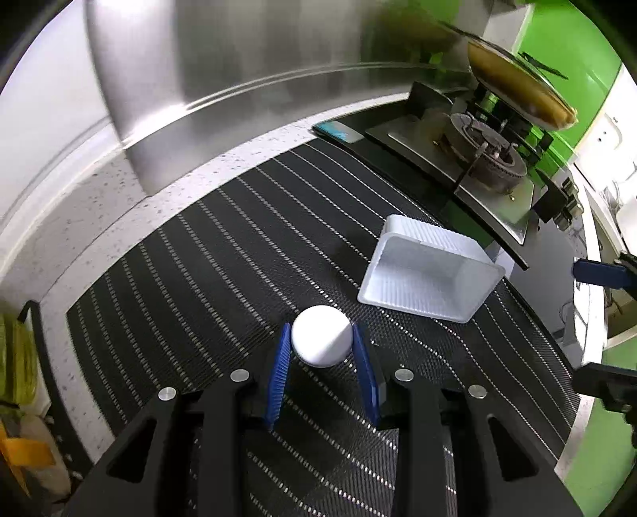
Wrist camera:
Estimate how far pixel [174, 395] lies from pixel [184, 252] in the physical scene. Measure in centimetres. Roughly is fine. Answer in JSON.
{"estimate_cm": 12}
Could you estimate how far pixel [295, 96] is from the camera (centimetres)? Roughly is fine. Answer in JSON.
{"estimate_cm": 22}
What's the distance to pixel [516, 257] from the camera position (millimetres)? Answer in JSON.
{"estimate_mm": 184}
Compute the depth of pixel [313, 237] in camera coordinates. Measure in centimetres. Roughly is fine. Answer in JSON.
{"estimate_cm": 18}
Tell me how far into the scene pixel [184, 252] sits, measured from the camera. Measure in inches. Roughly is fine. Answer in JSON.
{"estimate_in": 6}
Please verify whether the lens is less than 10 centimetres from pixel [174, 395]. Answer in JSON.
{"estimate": true}
